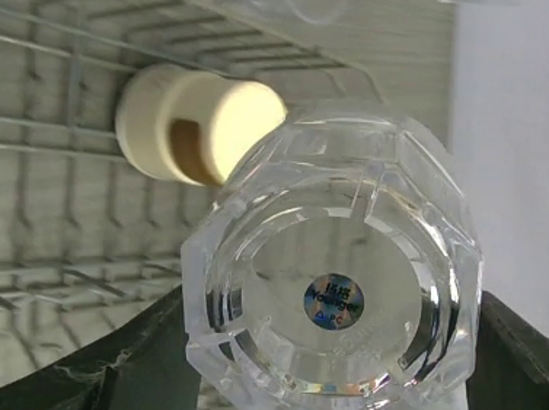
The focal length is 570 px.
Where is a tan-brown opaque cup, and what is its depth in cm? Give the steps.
Location: (187, 124)
Opposite edges: (187, 182), (209, 74)
Span in the image = sqrt((209 - 187)**2 + (182 - 74)**2) = 110 px
Real span ~ 6.6 cm
Distance = focal length * real span / span in the image = 570 * 6.6 / 110 = 34.2 cm
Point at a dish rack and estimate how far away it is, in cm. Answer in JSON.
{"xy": [22, 243], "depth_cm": 33.1}
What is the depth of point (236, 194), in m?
0.11
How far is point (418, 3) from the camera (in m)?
0.65
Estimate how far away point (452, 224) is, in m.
0.12
